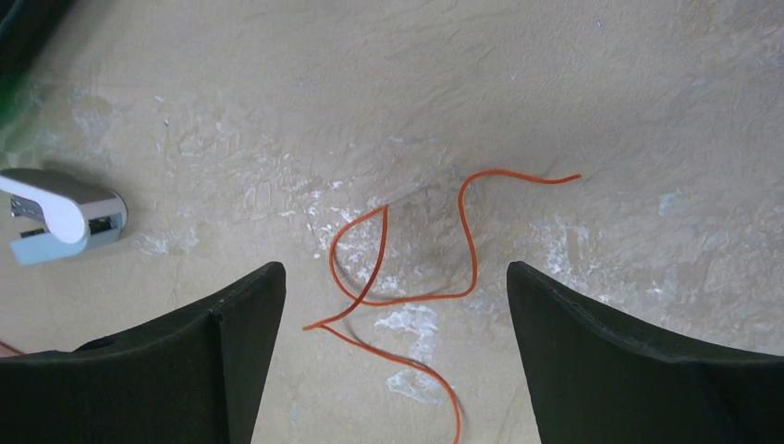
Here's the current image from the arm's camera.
### Where along the depth axis is the white stapler near (79, 212), counting from the camera? Round it.
21 cm.

### By how much, and which way, is the white stapler near (79, 212) off to the side of the gripper? Round it.
Left 17 cm.

